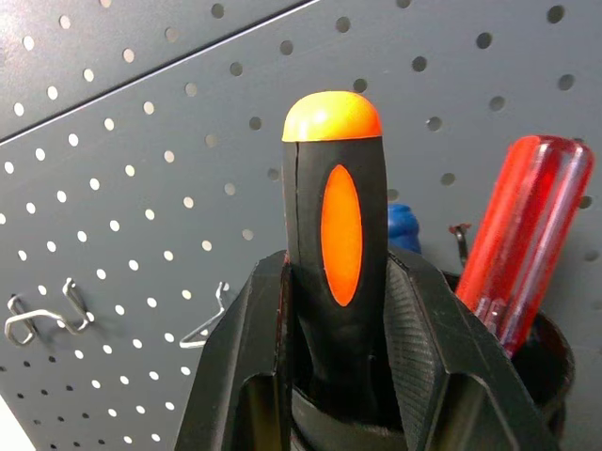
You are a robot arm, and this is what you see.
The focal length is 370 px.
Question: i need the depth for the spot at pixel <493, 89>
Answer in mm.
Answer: Maybe 151 mm.

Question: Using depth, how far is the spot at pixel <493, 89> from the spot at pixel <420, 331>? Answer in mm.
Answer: approx 127 mm

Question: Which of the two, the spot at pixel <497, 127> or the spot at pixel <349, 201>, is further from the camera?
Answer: The spot at pixel <497, 127> lies farther out.

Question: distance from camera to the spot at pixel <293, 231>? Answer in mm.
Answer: Its depth is about 89 mm.

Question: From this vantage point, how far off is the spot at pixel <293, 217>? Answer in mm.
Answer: 88 mm.

